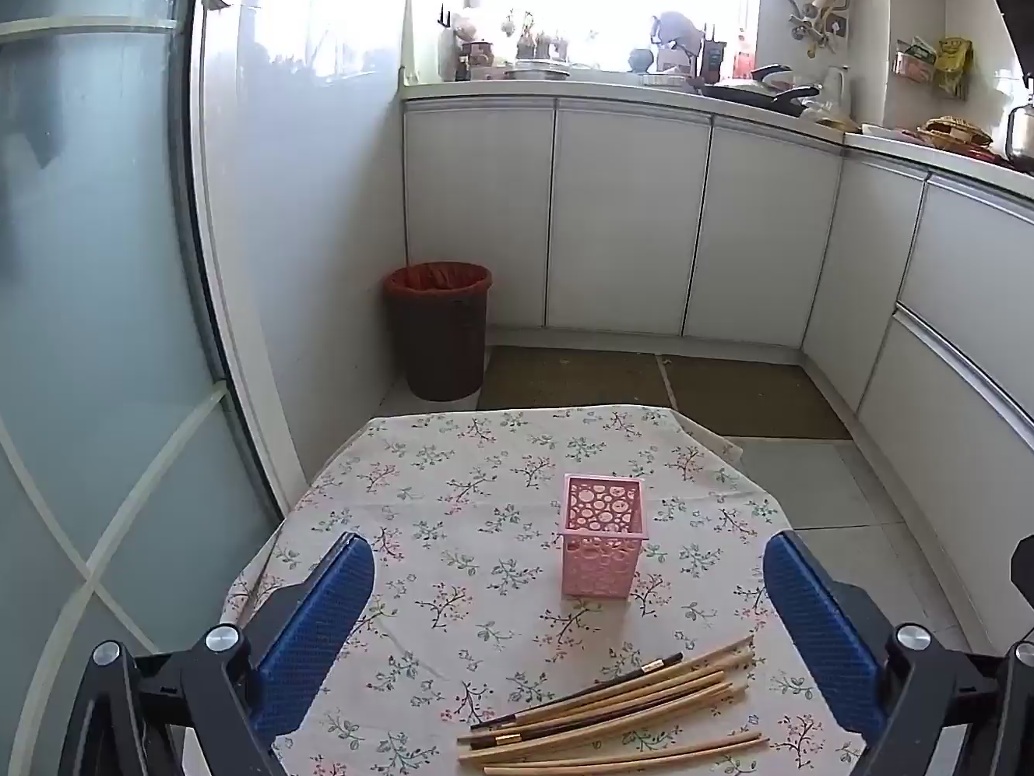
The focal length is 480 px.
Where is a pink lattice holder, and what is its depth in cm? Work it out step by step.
Location: (603, 508)
Edges: (561, 534), (643, 539)
Size in the image = √((643 - 561)² + (539 - 534)²) = 82 px
True size ≈ 7.1 cm
Depth = focal length · true size / size in the image = 480 · 7.1 / 82 = 41.6 cm
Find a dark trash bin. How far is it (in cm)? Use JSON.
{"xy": [435, 304], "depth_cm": 104.5}
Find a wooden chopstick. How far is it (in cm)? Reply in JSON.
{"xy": [664, 758], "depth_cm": 31.1}
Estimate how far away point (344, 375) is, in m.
0.943
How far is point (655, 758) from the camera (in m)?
0.312
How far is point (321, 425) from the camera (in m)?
0.844
